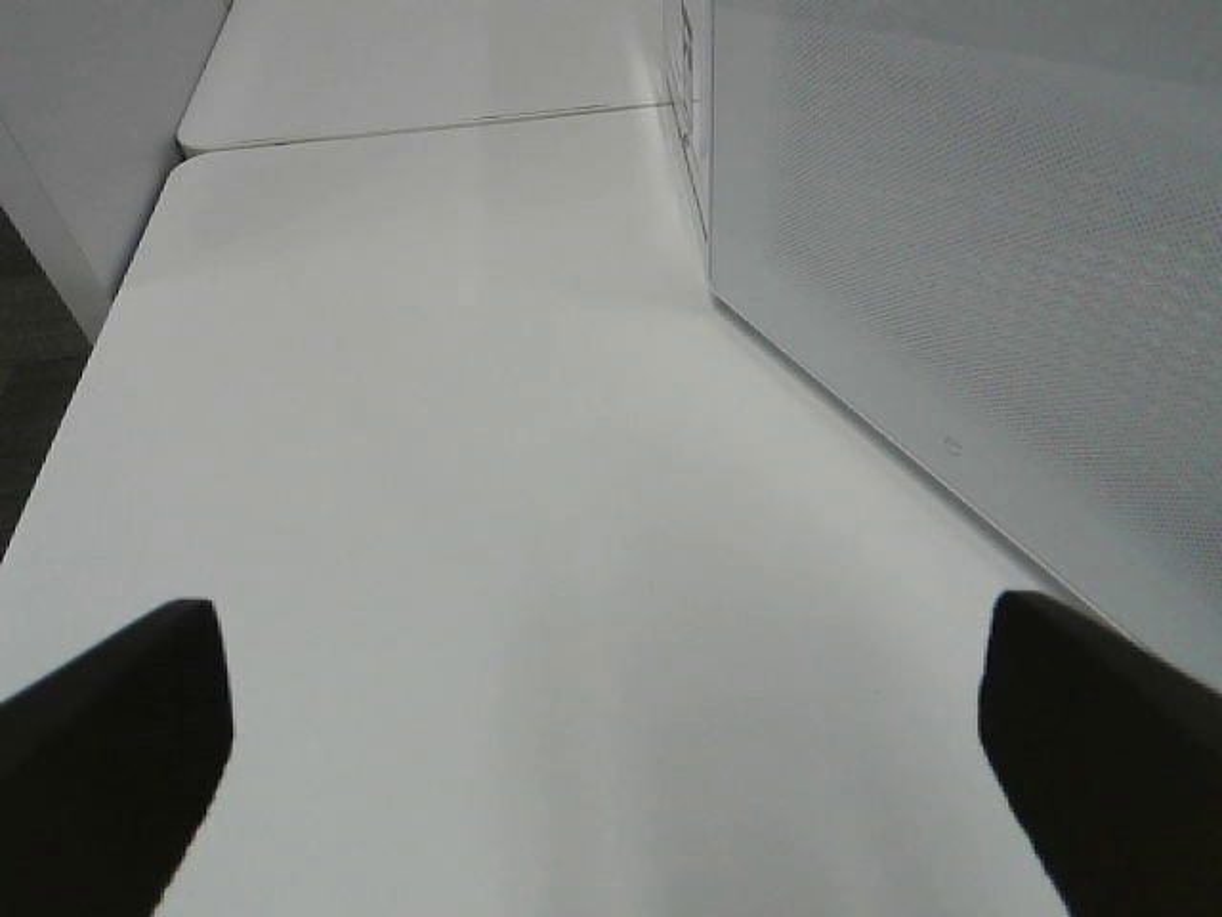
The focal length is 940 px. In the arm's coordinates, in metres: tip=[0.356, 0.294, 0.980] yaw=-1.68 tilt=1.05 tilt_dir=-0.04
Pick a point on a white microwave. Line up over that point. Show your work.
White microwave: at (961, 195)
Where the gripper would land: below the picture
Offset right in the picture: about 0.118 m
Offset up in the picture: about 0.225 m
Picture right, in the arm's axes = (cos(yaw), sin(yaw)) = (cos(-1.68), sin(-1.68)) = (-0.109, -0.994)
Picture up, in the arm's axes = (-sin(yaw), cos(yaw)) = (0.994, -0.109)
Move = offset right * picture right + offset up * picture up = 0.118 * (-0.109, -0.994) + 0.225 * (0.994, -0.109) = (0.211, -0.142) m
Goal = tip + move = (0.356, 0.294) + (0.211, -0.142) = (0.567, 0.152) m
Length of the move = sqrt(0.211^2 + (-0.142)^2) = 0.254 m
Lined up to begin with (within 0.02 m)? 0.254 >= 0.02, so no
